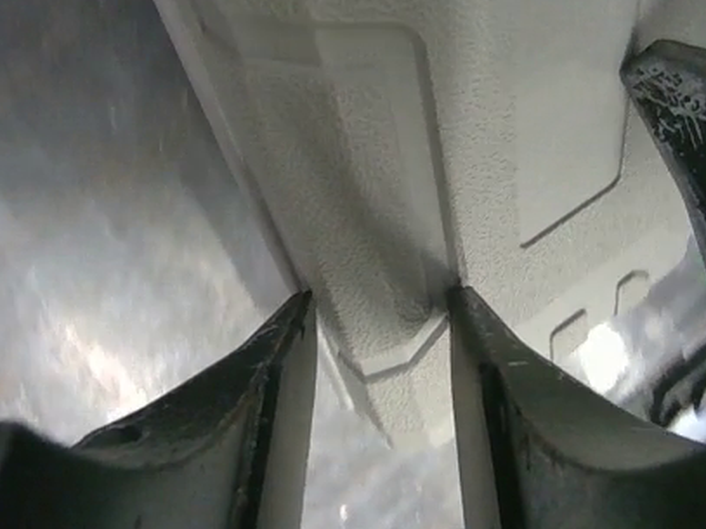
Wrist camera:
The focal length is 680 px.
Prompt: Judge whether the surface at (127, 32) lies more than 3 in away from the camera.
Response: yes

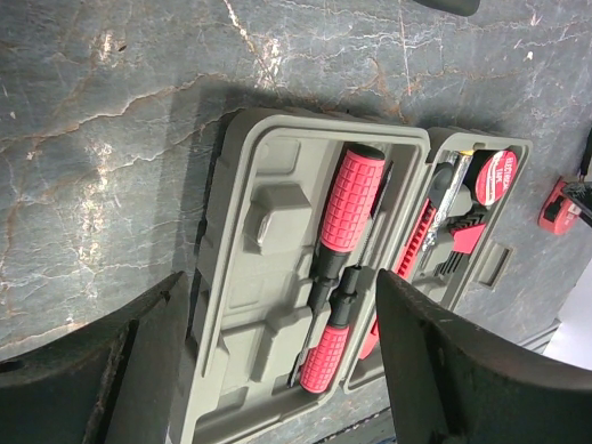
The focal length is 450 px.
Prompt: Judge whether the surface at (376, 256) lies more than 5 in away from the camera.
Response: yes

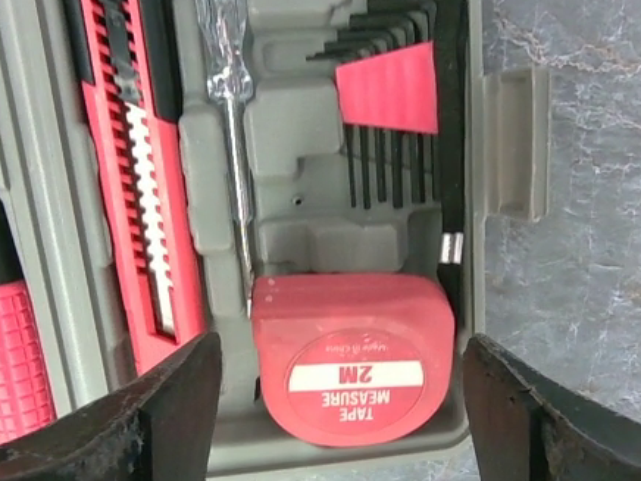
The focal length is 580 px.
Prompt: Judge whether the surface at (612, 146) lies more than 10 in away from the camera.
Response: no

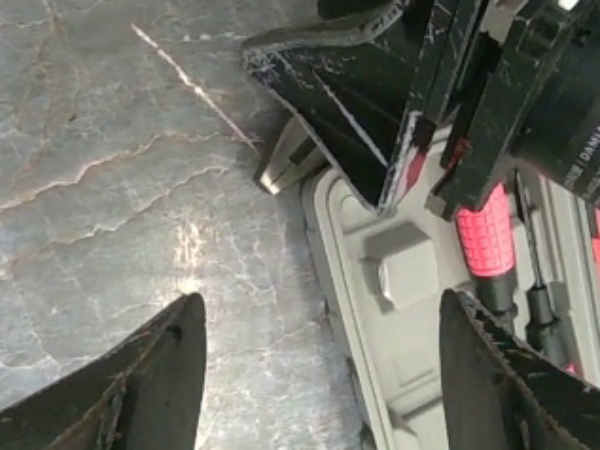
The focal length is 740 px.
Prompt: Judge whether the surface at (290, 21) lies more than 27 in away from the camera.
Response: no

